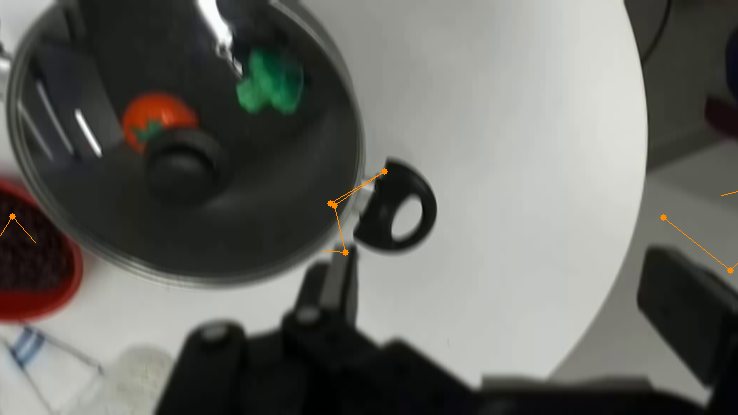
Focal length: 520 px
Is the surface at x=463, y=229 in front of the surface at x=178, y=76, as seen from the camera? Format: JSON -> {"answer": false}
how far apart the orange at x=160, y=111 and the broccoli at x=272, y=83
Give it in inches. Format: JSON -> {"answer_in": 4}
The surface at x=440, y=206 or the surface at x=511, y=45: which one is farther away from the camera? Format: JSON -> {"answer": "surface at x=440, y=206"}
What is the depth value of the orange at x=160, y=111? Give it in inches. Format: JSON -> {"answer_in": 17}
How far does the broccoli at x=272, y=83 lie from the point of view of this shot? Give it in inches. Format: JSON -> {"answer_in": 17}
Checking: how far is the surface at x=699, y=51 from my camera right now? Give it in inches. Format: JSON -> {"answer_in": 48}
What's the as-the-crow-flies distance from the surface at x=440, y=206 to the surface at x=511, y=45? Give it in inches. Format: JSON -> {"answer_in": 7}
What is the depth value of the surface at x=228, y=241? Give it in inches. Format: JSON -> {"answer_in": 18}
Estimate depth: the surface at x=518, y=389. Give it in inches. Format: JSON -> {"answer_in": 4}
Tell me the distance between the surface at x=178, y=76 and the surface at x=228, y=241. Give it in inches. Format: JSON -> {"answer_in": 6}
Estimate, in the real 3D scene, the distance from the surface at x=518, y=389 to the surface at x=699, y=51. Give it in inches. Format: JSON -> {"answer_in": 56}
